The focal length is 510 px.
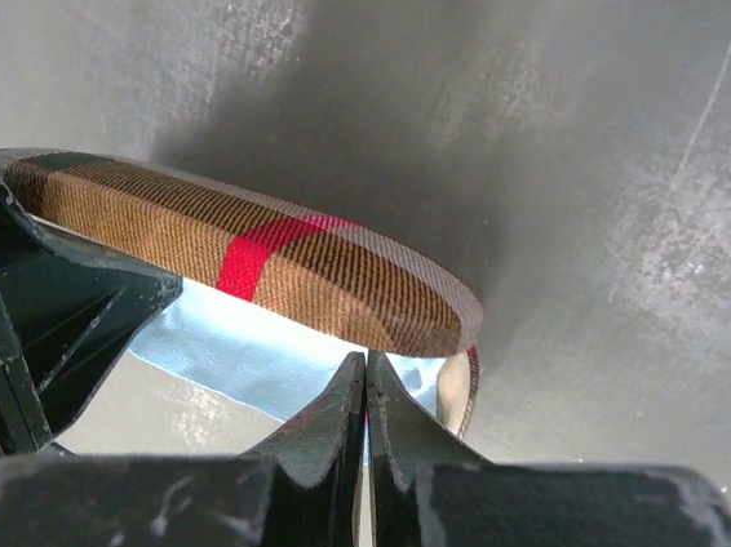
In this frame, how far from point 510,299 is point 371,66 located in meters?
0.089

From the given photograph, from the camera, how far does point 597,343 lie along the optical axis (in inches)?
6.50

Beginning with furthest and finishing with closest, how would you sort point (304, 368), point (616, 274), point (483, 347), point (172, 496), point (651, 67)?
1. point (304, 368)
2. point (483, 347)
3. point (616, 274)
4. point (651, 67)
5. point (172, 496)

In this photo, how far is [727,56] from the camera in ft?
0.421

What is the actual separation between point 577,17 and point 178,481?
151 mm

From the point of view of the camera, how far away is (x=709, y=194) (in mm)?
140

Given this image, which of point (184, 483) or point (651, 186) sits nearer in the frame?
point (184, 483)

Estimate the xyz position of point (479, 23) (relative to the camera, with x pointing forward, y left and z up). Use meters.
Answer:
(0.146, -0.033, 0.072)

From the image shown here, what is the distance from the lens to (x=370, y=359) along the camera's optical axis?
13.7 centimetres

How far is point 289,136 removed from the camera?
0.179 meters

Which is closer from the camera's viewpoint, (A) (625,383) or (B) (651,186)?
(B) (651,186)

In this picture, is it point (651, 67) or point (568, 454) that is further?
point (568, 454)

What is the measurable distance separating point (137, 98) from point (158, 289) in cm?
7.3

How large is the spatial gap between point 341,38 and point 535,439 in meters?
0.156

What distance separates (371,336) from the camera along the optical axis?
10.5 centimetres

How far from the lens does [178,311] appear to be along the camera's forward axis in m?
0.216

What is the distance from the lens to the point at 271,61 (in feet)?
0.565

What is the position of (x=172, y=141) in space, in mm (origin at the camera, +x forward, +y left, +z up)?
(197, 74, 51)

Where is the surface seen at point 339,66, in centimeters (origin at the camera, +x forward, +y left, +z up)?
(16.5, 0.8, 6.6)

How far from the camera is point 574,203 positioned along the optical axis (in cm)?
15.3

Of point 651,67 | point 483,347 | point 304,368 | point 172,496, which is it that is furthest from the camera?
point 304,368

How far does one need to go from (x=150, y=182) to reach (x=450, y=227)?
92 mm

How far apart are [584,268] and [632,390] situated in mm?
46
